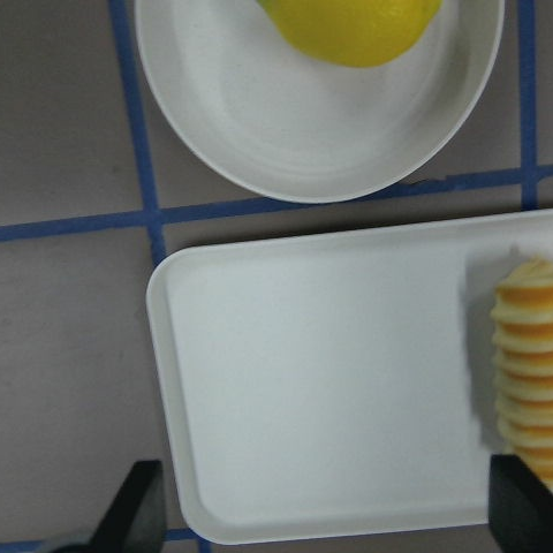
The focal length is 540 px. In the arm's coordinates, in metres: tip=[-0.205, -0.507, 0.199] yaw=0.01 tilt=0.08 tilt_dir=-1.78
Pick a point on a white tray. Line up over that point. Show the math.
White tray: at (325, 373)
Spot straight below the gripper: (307, 306)
Error right in the picture ≈ 0.013 m
Error up in the picture ≈ -0.049 m
Picture right, in the arm's axes = (cos(yaw), sin(yaw)) = (cos(0.01), sin(0.01)) = (1.000, 0.010)
Picture up, in the arm's axes = (-sin(yaw), cos(yaw)) = (-0.010, 1.000)
Move = error right × picture right + error up × picture up = 0.013 × (1.000, 0.010) + (-0.049) × (-0.010, 1.000) = (0.013, -0.049) m
Target = tip + move = (-0.205, -0.507) + (0.013, -0.049) = (-0.192, -0.556) m
Length of the move = √(0.013² + (-0.049)²) = 0.051 m
Lined up before the move (within 0.02 m)? 0.051 ≥ 0.02, so no
